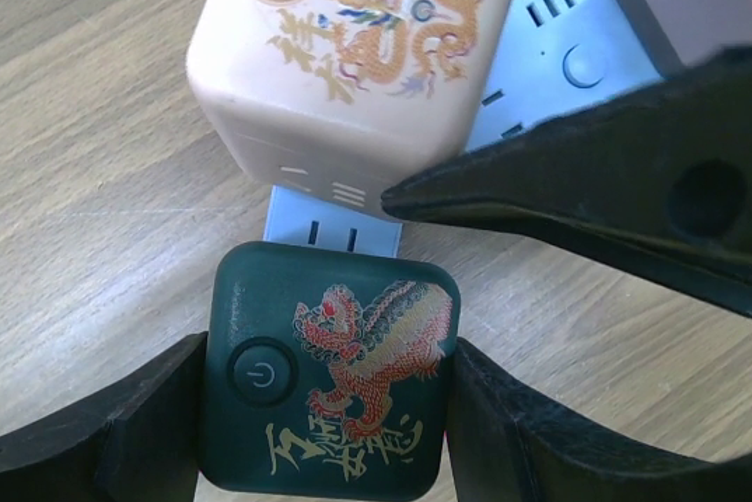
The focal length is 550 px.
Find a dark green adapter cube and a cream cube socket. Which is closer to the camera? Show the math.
Dark green adapter cube: pixel (332, 345), depth ~ 12.0 cm
Cream cube socket: pixel (340, 58), depth ~ 10.0 cm
Depths: 10.0 < 12.0
Answer: cream cube socket
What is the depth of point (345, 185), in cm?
12.9
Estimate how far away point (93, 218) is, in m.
0.196
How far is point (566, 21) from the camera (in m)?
0.181
